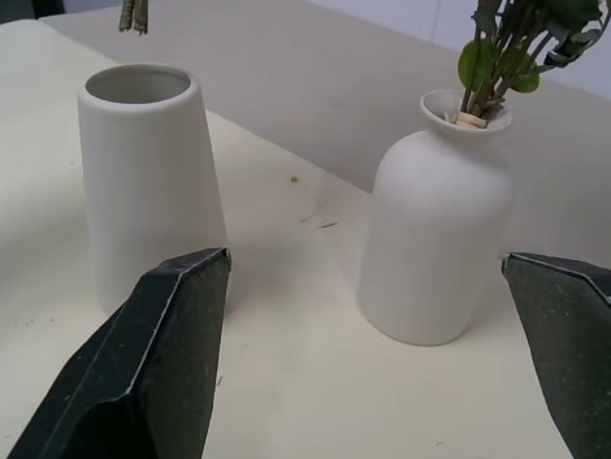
the surface at (298, 342) range from camera: 30.9cm
d(the surface at (577, 327), the surface at (298, 342)): 24.3cm
the surface at (527, 59) camera range: 23.1cm
front-most of the surface at (129, 206), the surface at (577, 327): The surface at (577, 327)
distance from the surface at (65, 319) to the surface at (129, 206): 10.4cm
